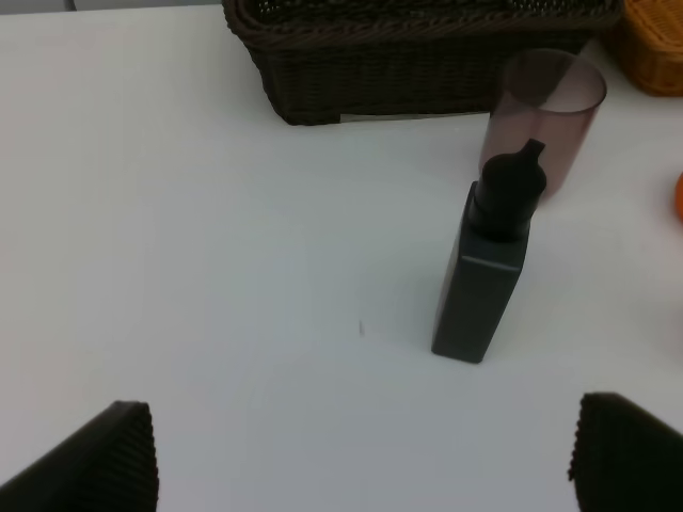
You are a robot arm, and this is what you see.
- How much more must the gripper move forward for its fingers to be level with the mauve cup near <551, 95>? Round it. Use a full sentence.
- Projected onto the approach axis, the distance from the fingertips to the mauve cup near <551, 95> comes to 37 centimeters.
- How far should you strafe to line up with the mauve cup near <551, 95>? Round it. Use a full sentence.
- I need to move sideways to line up with the mauve cup near <551, 95>, and the move is 14 centimeters right.
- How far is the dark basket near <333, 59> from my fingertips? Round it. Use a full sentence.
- The Euclidean distance from the gripper fingertips to the dark basket near <333, 59> is 39 centimeters.
